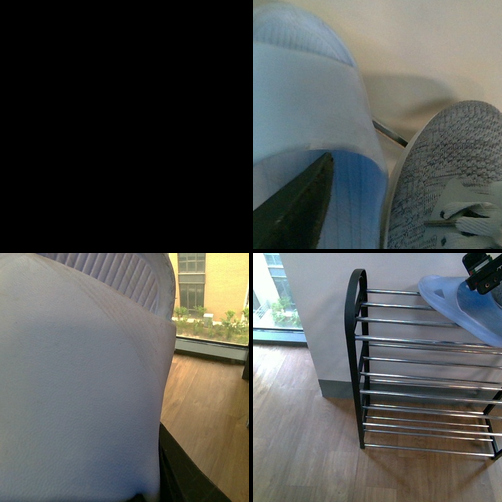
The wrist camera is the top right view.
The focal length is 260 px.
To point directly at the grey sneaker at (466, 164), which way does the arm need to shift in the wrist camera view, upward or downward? down
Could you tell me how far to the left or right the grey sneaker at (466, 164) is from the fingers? 1.1 in right
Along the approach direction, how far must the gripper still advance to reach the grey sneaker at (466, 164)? approximately 1.7 in
